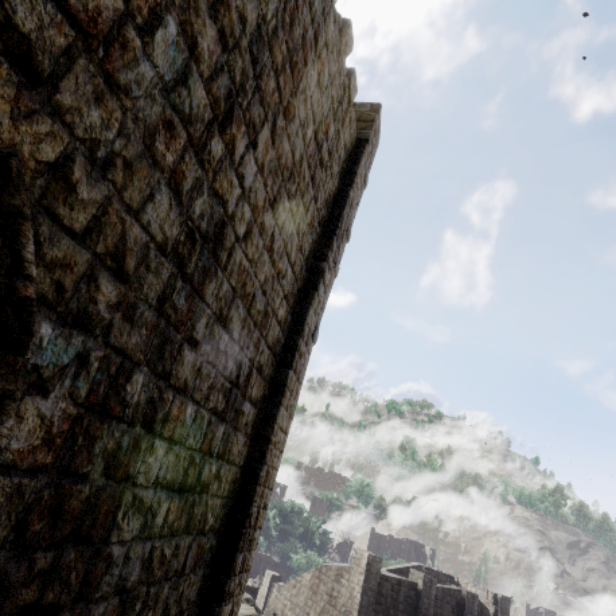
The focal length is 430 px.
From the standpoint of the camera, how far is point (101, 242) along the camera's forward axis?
9.57ft

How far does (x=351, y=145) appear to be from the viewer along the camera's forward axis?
9.79 m

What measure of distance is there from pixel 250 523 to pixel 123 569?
3.37 meters

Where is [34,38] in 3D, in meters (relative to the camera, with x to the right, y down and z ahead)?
(-1.44, -1.42, 2.02)

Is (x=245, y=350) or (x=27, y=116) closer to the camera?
(x=27, y=116)

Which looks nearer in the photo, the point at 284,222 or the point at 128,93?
the point at 128,93

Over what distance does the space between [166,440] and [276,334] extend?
337 cm

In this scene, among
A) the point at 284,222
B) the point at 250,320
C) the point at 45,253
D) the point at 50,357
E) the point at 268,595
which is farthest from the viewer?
the point at 268,595

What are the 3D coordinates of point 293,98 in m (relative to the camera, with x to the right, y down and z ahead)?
(-0.20, -2.95, 5.85)

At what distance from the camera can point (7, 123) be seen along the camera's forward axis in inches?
79.2

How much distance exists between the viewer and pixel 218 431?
5.88 metres

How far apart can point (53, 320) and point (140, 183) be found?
1.22 meters

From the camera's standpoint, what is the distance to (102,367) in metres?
3.25

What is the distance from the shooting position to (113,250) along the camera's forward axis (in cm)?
306

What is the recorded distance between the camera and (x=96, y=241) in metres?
2.86

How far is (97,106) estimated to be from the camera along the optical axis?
255 cm

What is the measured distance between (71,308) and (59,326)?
0.14 m

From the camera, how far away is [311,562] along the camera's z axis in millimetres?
75166

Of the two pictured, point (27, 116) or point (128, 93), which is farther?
point (128, 93)

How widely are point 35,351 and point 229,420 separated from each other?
389 centimetres

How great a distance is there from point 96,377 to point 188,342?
137 centimetres

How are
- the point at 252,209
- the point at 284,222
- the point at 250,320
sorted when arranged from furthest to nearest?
1. the point at 284,222
2. the point at 250,320
3. the point at 252,209

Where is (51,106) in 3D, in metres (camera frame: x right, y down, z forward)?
(-1.46, -1.15, 2.23)
